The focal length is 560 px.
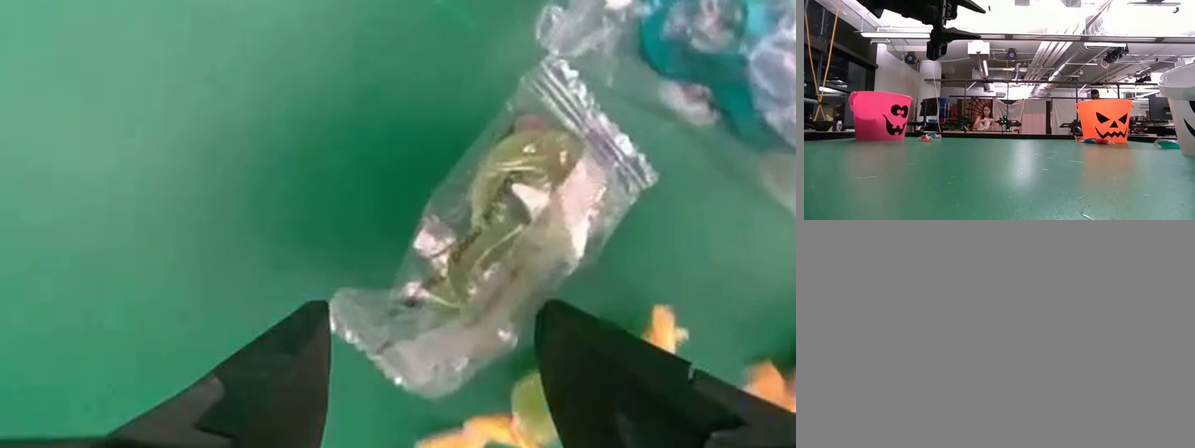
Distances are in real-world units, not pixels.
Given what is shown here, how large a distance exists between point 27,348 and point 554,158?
0.450ft

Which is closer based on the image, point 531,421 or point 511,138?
point 511,138

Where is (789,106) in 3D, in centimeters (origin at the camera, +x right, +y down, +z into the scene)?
(7.7, -2.3, 10.9)

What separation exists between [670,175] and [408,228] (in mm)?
57

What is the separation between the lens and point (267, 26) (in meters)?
0.112

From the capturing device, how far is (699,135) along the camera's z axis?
0.375ft

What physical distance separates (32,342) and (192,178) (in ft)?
0.213

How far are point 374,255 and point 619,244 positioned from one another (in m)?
0.055

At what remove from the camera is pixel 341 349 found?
13.6cm

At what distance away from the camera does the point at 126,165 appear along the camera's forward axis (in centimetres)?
12.2

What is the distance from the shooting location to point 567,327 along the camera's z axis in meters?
0.091

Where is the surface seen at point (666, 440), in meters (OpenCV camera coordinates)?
(0.032, 0.026, 0.066)

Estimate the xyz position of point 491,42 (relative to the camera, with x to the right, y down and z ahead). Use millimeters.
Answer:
(19, -36, 111)

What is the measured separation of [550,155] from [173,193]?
0.082m

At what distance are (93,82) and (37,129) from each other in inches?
0.69

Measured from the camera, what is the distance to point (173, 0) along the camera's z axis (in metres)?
0.110

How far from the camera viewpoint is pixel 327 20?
0.111 m

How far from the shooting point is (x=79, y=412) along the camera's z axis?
147mm

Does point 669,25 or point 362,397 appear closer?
point 669,25

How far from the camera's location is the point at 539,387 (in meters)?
0.133
